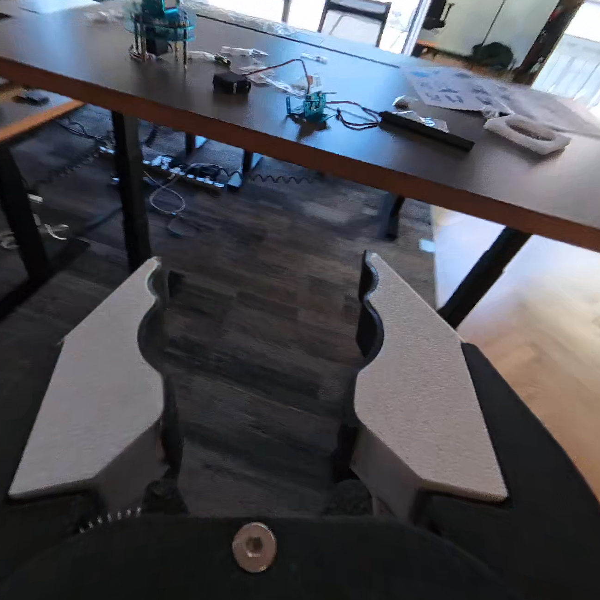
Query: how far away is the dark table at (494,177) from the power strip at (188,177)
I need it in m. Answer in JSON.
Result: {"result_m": 2.00}
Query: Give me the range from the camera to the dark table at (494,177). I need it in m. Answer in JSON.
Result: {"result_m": 0.56}
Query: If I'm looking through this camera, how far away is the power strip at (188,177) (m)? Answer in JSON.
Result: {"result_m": 2.21}
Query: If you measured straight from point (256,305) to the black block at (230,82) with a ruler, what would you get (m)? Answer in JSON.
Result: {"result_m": 1.20}
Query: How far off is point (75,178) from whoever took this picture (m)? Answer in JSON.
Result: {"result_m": 2.02}
